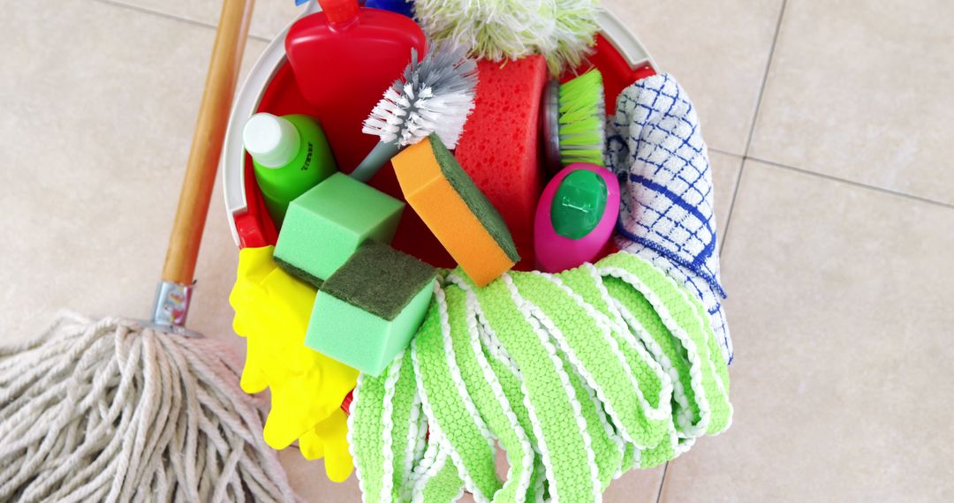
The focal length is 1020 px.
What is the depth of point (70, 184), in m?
0.989
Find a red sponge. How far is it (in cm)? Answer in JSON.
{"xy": [508, 143], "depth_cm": 73.1}
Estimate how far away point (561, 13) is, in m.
0.742
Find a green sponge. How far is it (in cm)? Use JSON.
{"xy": [371, 308], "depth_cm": 61.6}
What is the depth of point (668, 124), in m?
0.728
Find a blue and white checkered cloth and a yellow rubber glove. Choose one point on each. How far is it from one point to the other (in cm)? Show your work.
Blue and white checkered cloth: pixel (666, 191), depth ~ 72.1 cm
Yellow rubber glove: pixel (290, 363), depth ~ 67.7 cm
Gap in the image plane ~ 28.4 cm
Depth gap = 72.1 - 67.7 = 4.4 cm
Distance = sqrt(gap in the image plane**2 + depth gap**2) = sqrt(28.4**2 + 4.4**2) = 28.7 cm
